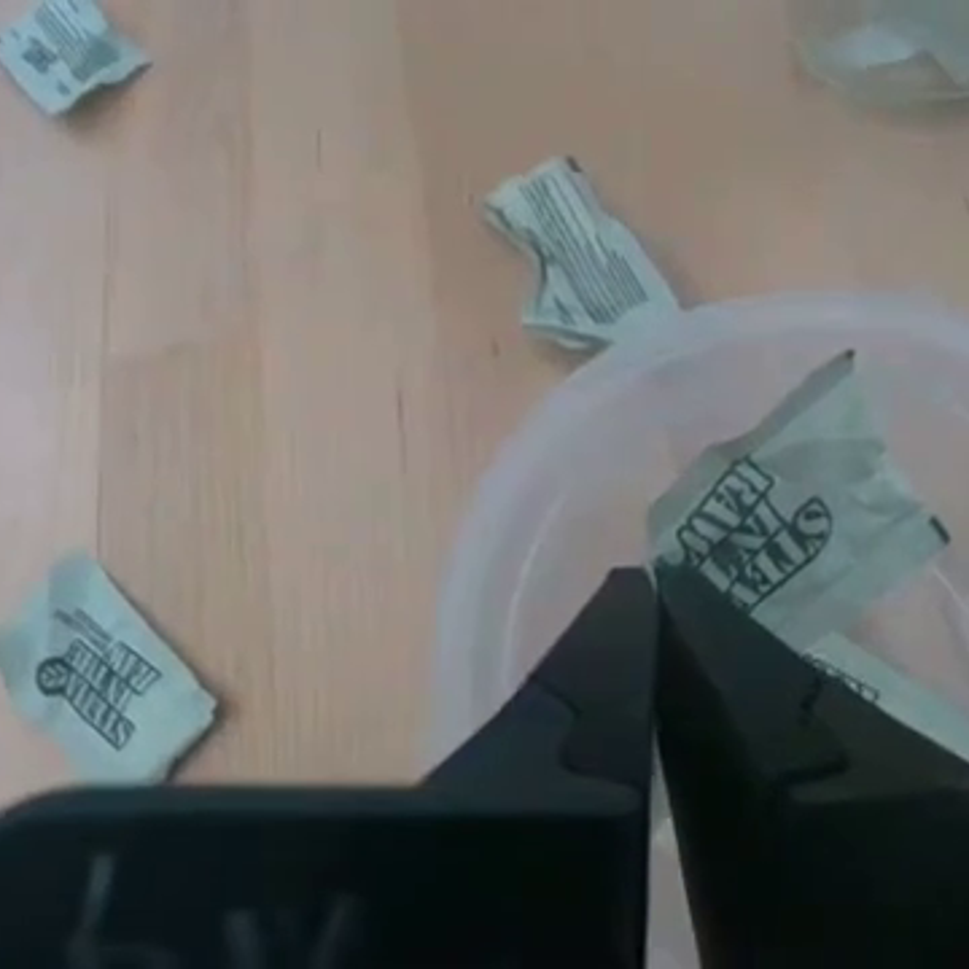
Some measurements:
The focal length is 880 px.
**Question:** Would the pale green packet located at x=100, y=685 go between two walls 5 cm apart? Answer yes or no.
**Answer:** yes

